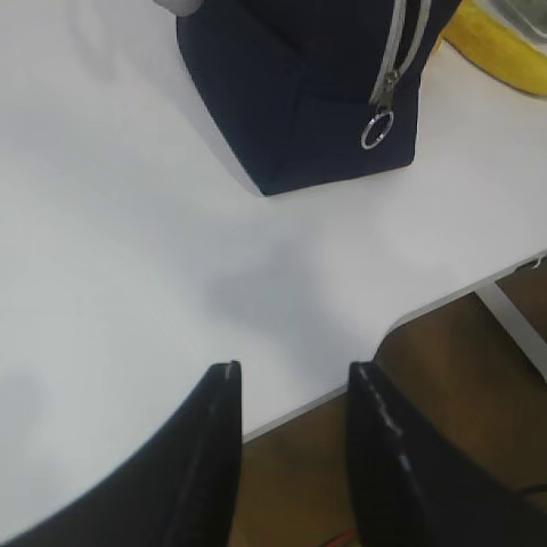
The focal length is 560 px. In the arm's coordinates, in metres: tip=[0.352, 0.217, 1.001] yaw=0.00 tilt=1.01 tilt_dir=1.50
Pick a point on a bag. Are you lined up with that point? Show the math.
Bag: at (305, 82)
Spot straight below the gripper: below the picture
Gap right in the picture ≈ 0.022 m
Gap up in the picture ≈ 0.253 m
Picture right, in the arm's axes = (cos(yaw), sin(yaw)) = (cos(0.00), sin(0.00)) = (1.000, 0.000)
Picture up, in the arm's axes = (-sin(yaw), cos(yaw)) = (0.000, 1.000)
Move = gap right · picture right + gap up · picture up = 0.022 · (1.000, 0.000) + 0.253 · (0.000, 1.000) = (0.022, 0.253) m
New position = tip + move = (0.352, 0.217) + (0.022, 0.253) = (0.374, 0.470) m
Length of the move = √(0.022² + 0.253²) = 0.254 m
Lined up (within 0.02 m)? 0.254 ≥ 0.02, so no
